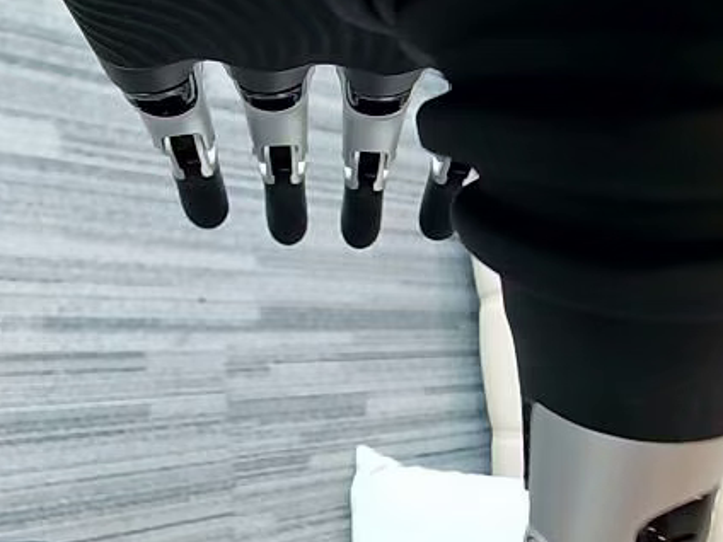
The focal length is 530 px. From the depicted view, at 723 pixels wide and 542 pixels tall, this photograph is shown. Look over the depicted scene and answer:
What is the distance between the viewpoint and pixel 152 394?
56.5 cm

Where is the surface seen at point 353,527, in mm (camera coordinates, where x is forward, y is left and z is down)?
(634, 9, 321)

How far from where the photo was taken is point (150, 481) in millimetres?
543

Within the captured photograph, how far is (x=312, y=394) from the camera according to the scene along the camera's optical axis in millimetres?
672

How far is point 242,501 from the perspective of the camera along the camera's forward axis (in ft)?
1.935

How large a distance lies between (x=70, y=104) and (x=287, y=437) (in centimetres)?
45.1

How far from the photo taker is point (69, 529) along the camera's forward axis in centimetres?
49.1

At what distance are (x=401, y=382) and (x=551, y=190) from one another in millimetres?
723

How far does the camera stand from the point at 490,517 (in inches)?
21.87

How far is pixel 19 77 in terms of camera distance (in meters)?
0.576

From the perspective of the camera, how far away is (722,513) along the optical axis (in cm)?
50.7

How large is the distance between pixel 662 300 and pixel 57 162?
64.5cm

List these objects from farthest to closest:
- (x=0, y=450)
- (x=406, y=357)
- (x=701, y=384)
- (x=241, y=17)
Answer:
(x=406, y=357) > (x=0, y=450) > (x=241, y=17) > (x=701, y=384)

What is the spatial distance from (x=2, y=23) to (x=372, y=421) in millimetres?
625

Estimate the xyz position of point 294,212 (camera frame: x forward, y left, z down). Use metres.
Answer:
(0.209, 0.026, -0.022)

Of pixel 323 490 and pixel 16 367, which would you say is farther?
pixel 323 490

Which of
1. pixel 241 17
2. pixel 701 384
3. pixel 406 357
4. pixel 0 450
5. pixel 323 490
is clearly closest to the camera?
pixel 701 384

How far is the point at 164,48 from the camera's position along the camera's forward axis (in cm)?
9.8

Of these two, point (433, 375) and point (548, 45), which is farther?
point (433, 375)

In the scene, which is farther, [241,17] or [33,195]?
[33,195]

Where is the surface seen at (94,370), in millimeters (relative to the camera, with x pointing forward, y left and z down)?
(540, 282, 105)

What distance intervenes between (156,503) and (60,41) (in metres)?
0.518

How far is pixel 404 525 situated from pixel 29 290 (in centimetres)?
48.4
